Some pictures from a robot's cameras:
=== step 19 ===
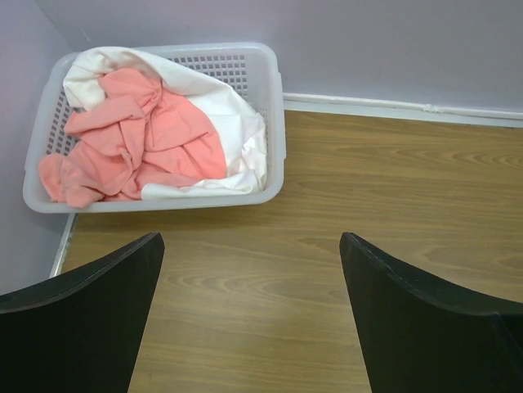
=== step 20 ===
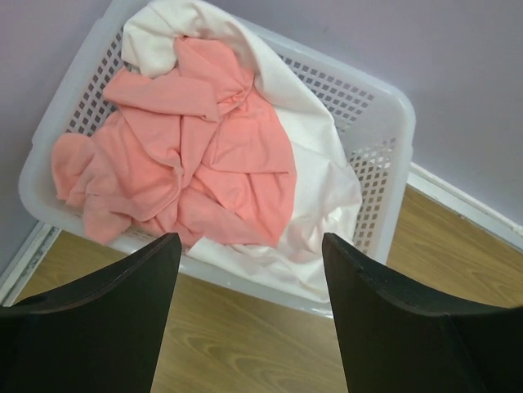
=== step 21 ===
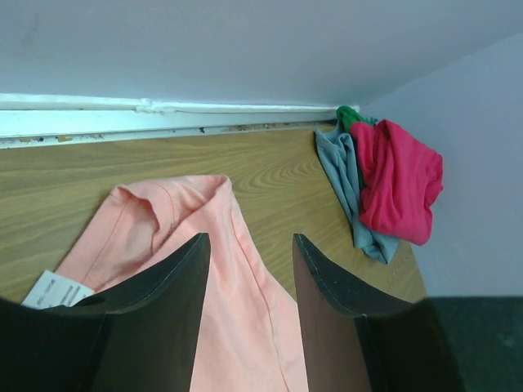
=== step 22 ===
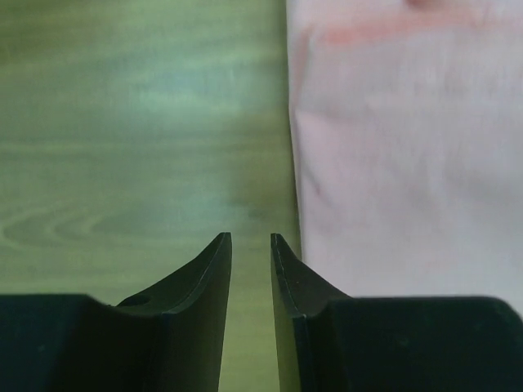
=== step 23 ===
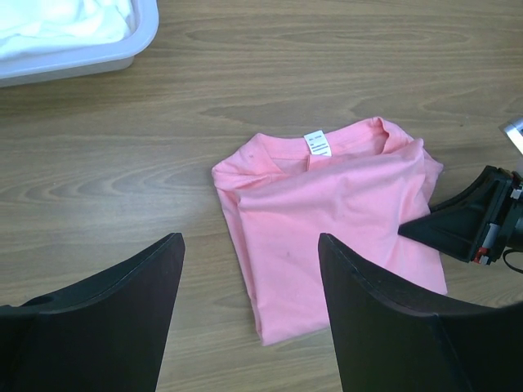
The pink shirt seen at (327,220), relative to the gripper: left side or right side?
Measured against the claw, the pink shirt seen at (327,220) lies right.
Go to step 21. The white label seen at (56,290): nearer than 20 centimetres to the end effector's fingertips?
yes
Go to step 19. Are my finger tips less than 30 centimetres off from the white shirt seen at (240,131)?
no
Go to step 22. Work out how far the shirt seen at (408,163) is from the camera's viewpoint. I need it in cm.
The shirt seen at (408,163) has a depth from the camera of 16.6 centimetres.
